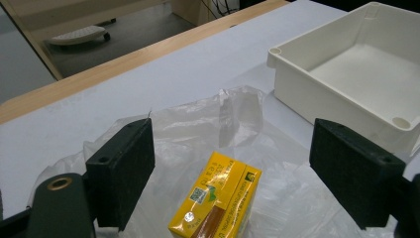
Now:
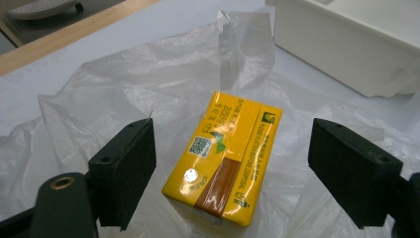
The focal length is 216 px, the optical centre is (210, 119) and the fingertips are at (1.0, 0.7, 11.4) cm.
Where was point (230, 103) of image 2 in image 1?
[223, 163]
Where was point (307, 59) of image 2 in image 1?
[301, 114]
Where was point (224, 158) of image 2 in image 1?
[213, 206]
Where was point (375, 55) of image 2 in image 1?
[354, 119]
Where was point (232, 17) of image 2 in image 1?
[230, 94]
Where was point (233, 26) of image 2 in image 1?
[231, 100]
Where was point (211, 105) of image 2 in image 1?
[209, 163]
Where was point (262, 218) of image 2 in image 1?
out of view
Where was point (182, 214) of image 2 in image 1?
out of view
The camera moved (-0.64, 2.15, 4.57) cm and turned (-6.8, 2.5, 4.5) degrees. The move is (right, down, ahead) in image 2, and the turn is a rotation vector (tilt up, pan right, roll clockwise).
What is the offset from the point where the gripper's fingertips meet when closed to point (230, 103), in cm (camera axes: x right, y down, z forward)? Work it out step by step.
Match in image 1: (223, 163)
Lens distortion: small
Without the rotation = (223, 163) rotated by (6.8, -2.5, -4.5) degrees = (216, 136)
Parallax in y = 136 - 103 = 33 px
Pixels from centre = 136 - 119 = 17 px
Depth = (focal length · move down - pixels from centre · move ahead) / parallax = (216 · 2.15 - 17 · 4.57) / 33 = (464.4 - 77.69) / 33 = 386.71 / 33 = 11.7 cm
Right of the camera = (x - centre x) · depth / focal length = (230 - 210) · 11.7 / 216 = 1.1 cm
Down from the camera = (y - centre y) · depth / focal length = (103 - 119) · 11.7 / 216 = -0.9 cm
Offset = (right, down, depth) - fingertips = (1.1, -0.9, 11.7) - (1.0, 0.7, 11.4) = (0.1, -1.6, 0.3) cm
Between the fingers? maybe
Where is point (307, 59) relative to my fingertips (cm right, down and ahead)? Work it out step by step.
Match in image 1: (301, 114)
Lens distortion: small
Without the rotation = (301, 114) rotated by (6.8, -2.5, -4.5) degrees = (289, 82)
Parallax in y = 82 - 59 = 23 px
Pixels from centre = 82 - 119 = -37 px
Depth = (focal length · move down - pixels from centre · move ahead) / parallax = (216 · 2.15 - (-37) · 4.57) / 23 = (464.4 - (-169.09)) / 23 = 633.49 / 23 = 27.5 cm
Right of the camera ≈ 12.5 cm
Down from the camera ≈ -7.7 cm
Offset = (right, down, depth) - fingertips = (12.5, -7.7, 27.5) - (1.0, 0.7, 11.4) = (11.5, -8.4, 16.1) cm
Between the fingers? no
